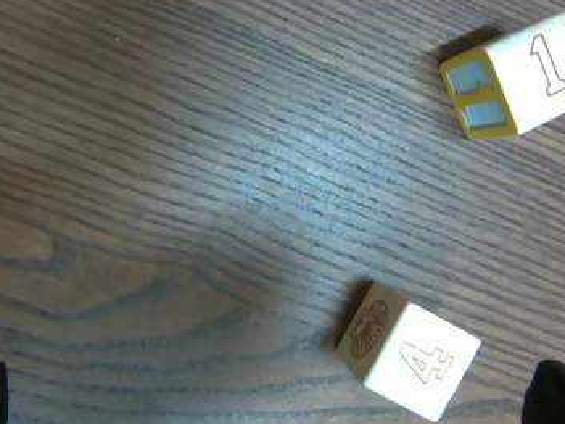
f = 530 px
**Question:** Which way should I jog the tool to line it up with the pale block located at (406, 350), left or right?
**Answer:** Right

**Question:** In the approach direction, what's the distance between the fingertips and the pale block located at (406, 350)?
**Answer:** About 5.5 centimeters

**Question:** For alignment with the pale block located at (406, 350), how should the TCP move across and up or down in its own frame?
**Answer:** 5.1 centimeters to the right; 4.0 centimeters down

